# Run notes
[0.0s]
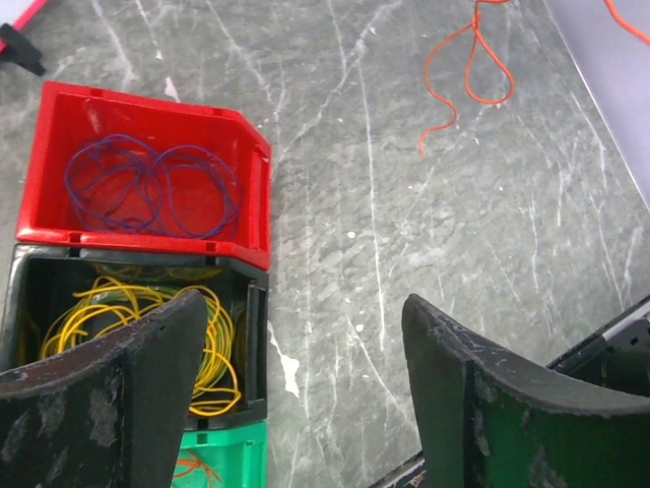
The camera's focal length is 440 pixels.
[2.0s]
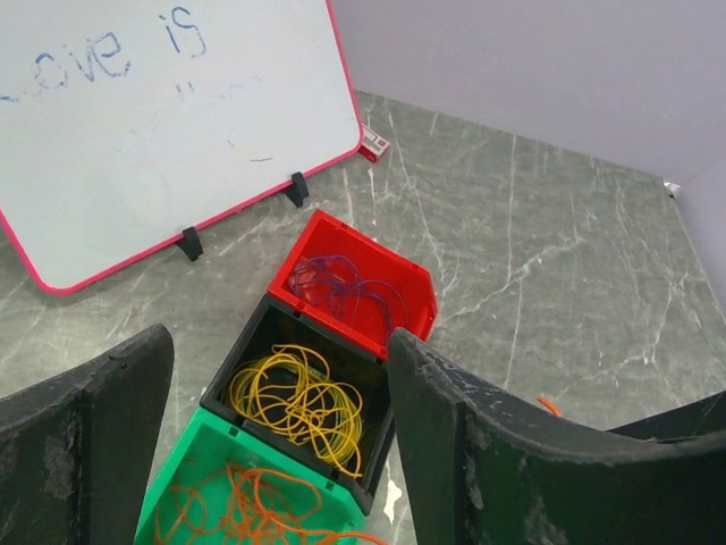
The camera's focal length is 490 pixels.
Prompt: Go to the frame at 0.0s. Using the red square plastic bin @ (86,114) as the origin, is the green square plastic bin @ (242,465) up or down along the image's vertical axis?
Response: Down

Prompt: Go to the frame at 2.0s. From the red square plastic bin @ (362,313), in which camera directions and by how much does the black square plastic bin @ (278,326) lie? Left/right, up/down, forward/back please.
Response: Left 9.3 cm, down 0.6 cm and back 9.6 cm

